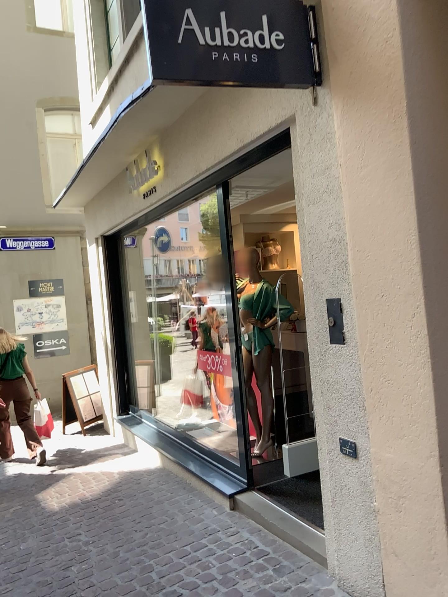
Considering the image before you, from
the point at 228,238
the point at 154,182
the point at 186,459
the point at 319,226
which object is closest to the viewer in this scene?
the point at 319,226

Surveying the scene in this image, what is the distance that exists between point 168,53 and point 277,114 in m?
0.76

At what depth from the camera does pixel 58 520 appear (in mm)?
3664

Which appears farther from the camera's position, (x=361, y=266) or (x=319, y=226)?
(x=319, y=226)

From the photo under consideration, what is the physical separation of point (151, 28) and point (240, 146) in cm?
106

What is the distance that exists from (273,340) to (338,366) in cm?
190

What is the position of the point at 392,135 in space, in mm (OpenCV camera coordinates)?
(605, -585, 1803)

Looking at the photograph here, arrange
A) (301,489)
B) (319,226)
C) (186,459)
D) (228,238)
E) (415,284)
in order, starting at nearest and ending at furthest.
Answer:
(415,284) < (319,226) < (301,489) < (228,238) < (186,459)

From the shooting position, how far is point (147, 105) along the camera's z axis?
3.22m

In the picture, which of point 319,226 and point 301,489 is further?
point 301,489

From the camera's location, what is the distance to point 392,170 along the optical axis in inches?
71.6

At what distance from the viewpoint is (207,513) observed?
11.2 ft

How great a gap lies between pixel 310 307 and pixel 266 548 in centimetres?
145

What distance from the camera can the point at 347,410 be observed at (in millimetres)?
2215

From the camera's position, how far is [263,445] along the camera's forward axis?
4160 millimetres

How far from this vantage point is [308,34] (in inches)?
85.9

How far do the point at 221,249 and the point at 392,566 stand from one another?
89.0 inches

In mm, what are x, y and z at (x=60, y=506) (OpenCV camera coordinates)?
(-1293, 1649, 3924)

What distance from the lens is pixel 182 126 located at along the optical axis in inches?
142

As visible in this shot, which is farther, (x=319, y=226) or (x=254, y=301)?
(x=254, y=301)

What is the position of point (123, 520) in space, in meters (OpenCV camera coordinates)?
(-0.71, 1.57, 3.50)

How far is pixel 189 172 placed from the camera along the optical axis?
3590mm

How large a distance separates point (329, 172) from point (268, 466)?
244 cm
